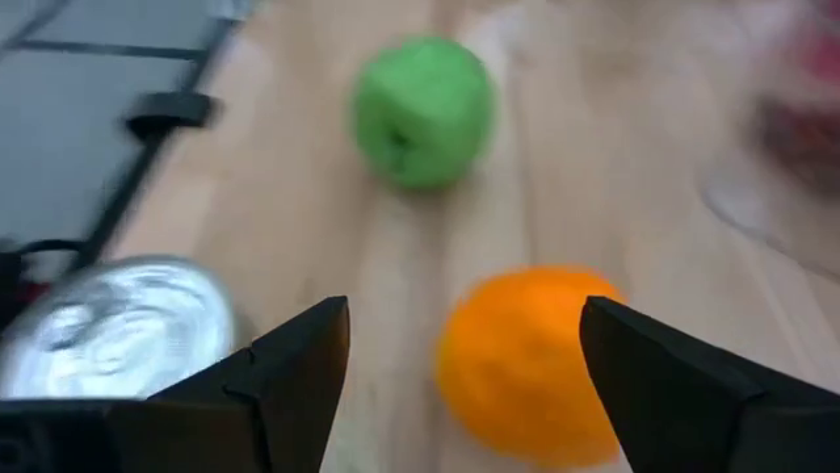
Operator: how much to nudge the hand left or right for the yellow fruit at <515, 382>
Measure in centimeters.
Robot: Best guess: 1.7 cm to the right.
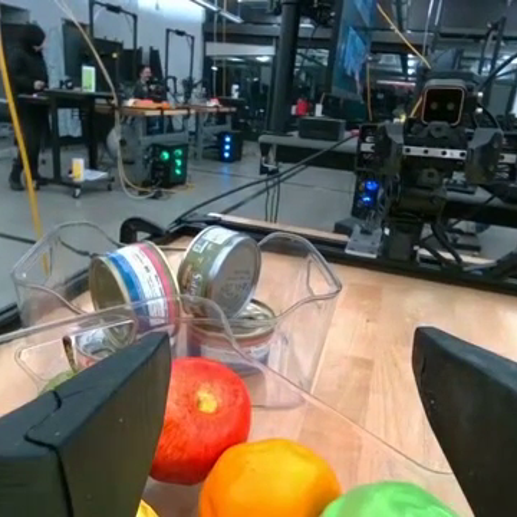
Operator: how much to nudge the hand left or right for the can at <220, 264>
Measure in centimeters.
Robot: Best guess: 3.4 cm to the left.
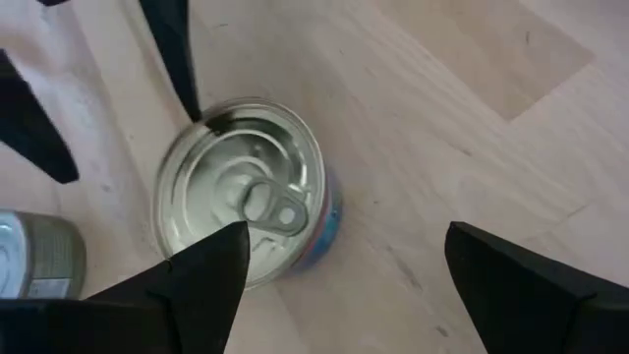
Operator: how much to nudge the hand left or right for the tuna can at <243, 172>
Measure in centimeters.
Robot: Best guess: 4.2 cm to the left.
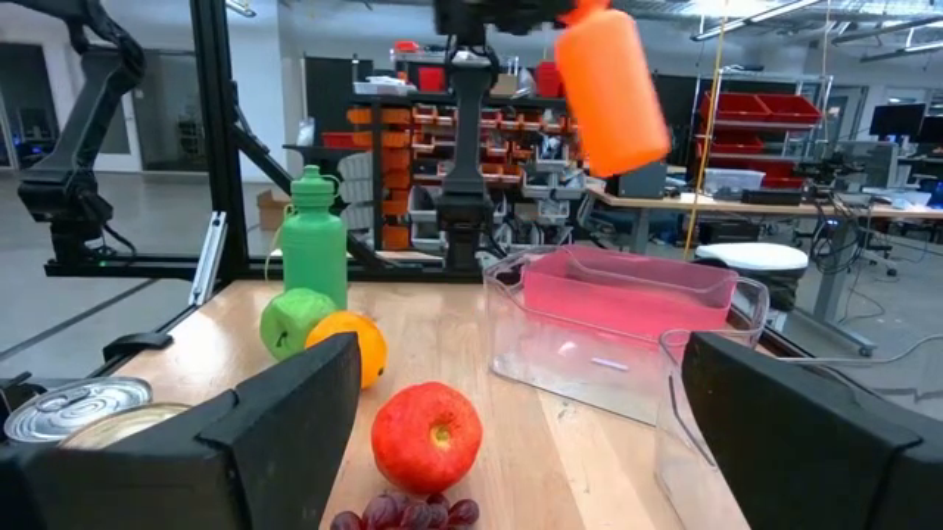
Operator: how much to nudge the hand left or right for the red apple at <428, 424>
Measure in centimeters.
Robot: Best guess: 4.2 cm to the left.
